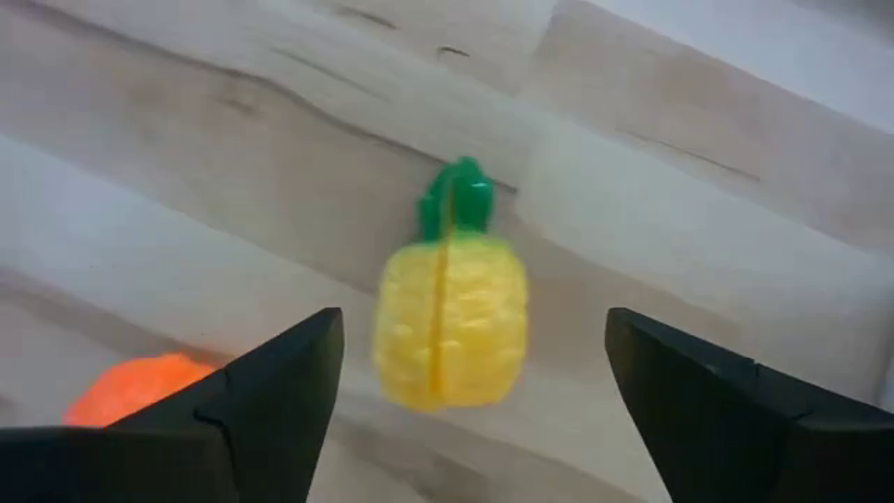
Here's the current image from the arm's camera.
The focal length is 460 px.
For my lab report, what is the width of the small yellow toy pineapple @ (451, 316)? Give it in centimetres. Around 4.3cm across.
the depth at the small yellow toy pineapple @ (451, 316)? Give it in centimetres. 12.4cm.
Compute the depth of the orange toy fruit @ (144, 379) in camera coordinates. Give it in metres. The orange toy fruit @ (144, 379) sits about 0.139m away.
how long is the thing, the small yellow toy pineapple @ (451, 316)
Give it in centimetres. 7.5cm, roughly.
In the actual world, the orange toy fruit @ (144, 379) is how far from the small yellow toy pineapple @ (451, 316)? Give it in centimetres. That's roughly 9.8cm.
